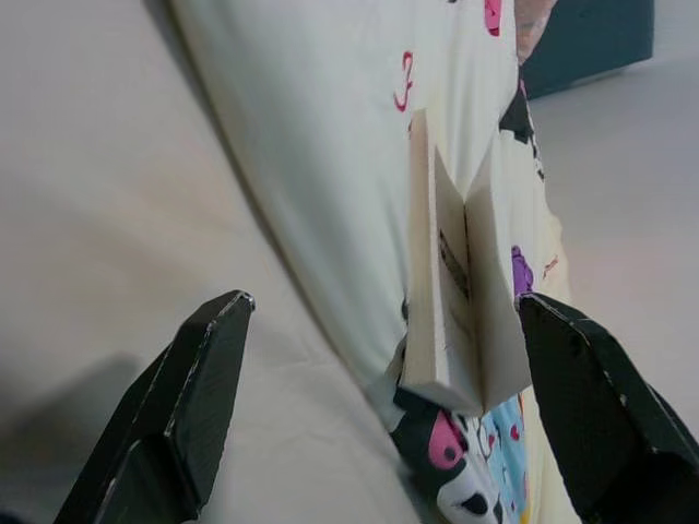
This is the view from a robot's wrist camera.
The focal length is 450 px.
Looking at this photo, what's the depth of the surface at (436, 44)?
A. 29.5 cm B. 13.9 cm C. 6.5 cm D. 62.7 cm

A

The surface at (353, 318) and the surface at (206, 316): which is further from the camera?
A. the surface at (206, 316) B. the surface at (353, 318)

B

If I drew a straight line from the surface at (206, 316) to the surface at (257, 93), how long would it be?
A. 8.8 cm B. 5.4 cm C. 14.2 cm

A

